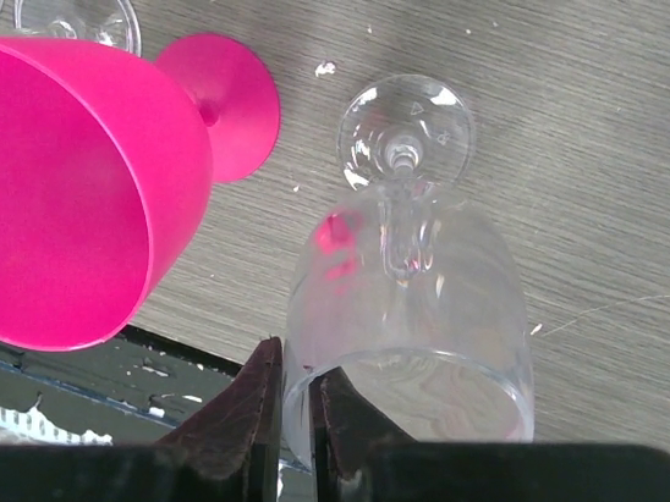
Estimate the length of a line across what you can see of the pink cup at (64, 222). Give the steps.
Real size ≈ 8.2 cm
Edge pixels: (64, 39), (64, 349)
Size in the image = 349 − 39 = 310 px
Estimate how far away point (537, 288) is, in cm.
29.2
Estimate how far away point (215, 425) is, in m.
0.088
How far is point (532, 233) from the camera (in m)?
0.279
